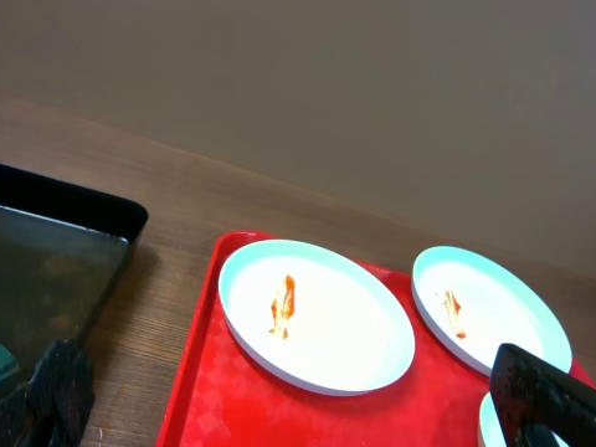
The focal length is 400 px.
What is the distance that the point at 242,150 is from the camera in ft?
1.96

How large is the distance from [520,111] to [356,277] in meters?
0.36

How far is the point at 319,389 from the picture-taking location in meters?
0.29

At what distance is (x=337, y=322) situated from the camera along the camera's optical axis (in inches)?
14.87

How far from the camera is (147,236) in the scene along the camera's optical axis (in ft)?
1.30

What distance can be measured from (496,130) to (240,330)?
485 millimetres

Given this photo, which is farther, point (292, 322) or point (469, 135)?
point (469, 135)

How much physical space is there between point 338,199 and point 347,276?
0.730 feet

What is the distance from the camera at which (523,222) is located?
0.67m

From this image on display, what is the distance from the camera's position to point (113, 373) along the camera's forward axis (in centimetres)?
26.4

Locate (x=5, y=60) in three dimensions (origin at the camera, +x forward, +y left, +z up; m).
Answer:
(0.528, 0.392, 0.219)

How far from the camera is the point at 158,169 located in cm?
51.8

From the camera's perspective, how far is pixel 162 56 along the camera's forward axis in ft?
1.74

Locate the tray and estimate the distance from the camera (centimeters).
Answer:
(253,397), 28.3 centimeters

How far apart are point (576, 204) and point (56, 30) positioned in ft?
2.63

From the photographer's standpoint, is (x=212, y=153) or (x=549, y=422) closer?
(x=549, y=422)

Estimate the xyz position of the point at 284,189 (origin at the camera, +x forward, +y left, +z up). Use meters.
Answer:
(0.598, 0.020, 0.050)

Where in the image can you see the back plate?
[489, 307]
